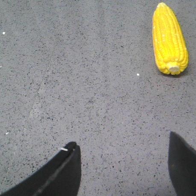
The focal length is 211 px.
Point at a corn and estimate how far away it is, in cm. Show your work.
Position in the image: (169, 38)
Opposite edges: (152, 41), (183, 36)
Apparent size = sqrt((183 - 152)**2 + (41 - 36)**2) = 31 px
Real size ~ 5.1 cm
Depth = focal length * real size / apparent size = 211 * 5.1 / 31 = 34.7 cm
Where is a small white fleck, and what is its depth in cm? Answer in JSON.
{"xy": [138, 74], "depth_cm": 35.4}
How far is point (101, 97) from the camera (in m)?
0.326
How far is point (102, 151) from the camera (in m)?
0.276
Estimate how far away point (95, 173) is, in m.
0.259
